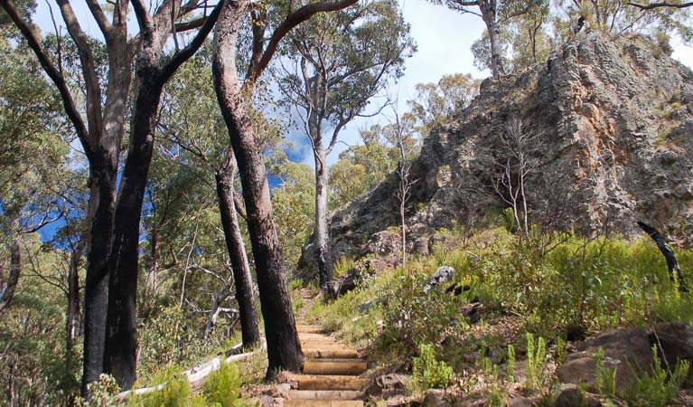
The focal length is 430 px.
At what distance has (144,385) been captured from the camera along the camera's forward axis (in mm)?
5379

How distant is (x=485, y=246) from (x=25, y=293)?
17858 millimetres

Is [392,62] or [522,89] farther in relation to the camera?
[392,62]

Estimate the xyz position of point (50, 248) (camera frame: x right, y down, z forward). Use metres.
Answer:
(-10.16, 1.53, 14.77)

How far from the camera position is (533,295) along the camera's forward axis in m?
4.75

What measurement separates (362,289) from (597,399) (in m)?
7.08

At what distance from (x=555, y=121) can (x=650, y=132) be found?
213cm

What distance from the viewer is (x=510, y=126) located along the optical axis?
11.7 meters

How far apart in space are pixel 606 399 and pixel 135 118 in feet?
20.8

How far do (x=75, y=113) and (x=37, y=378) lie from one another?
34.3 ft

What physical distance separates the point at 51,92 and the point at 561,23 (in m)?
24.7

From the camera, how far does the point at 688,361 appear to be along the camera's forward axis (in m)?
3.22

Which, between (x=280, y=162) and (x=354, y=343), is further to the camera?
(x=280, y=162)

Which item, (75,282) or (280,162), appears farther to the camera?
(280,162)

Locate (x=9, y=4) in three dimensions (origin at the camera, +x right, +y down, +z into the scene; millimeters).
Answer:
(-5545, -3278, 7086)

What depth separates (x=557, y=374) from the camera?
351 cm

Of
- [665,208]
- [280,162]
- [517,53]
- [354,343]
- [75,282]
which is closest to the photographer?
[354,343]

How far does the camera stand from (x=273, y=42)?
7.06m

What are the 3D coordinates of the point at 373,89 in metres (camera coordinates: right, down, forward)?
(1.10, -4.60, 17.48)

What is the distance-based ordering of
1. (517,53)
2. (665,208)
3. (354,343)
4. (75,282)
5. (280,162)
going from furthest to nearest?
(517,53), (280,162), (75,282), (665,208), (354,343)

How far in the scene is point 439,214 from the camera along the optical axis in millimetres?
12586

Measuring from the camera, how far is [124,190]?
19.8ft

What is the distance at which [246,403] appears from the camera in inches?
159
